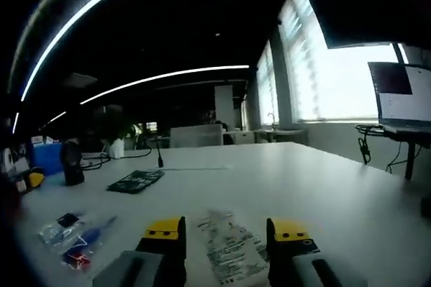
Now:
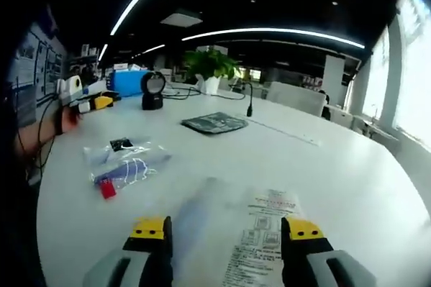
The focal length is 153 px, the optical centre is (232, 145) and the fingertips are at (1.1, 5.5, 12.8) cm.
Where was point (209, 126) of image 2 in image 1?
[133, 184]
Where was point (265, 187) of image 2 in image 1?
[202, 211]
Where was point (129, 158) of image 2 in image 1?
[82, 229]
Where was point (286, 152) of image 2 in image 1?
[205, 182]
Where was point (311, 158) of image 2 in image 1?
[229, 178]
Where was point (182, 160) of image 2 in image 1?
[124, 220]
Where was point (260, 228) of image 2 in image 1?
[215, 235]
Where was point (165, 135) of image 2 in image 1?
[99, 203]
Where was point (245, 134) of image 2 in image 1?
[165, 182]
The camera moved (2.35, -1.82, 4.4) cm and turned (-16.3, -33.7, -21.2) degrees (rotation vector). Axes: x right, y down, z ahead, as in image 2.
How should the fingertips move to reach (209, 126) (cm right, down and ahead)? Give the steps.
Match in image 1: (133, 184)
Lens distortion: too large to triangulate
Depth ≈ 36.7 cm
Right of the camera ≈ -5.6 cm
Down from the camera ≈ -4.8 cm
Offset = (right, down, depth) - fingertips = (-5.6, -4.8, 36.7) - (1.1, 5.5, 12.8) = (-6.7, -10.3, 23.9) cm
Would the fingertips close on that exact spot? no
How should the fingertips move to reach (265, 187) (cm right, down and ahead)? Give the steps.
Match in image 1: (202, 211)
Lens distortion: too large to triangulate
Depth ≈ 20.1 cm
Right of the camera ≈ 4.5 cm
Down from the camera ≈ 5.7 cm
Offset = (right, down, depth) - fingertips = (4.5, 5.7, 20.1) - (1.1, 5.5, 12.8) = (3.4, 0.2, 7.3) cm
Would the fingertips close on that exact spot? no
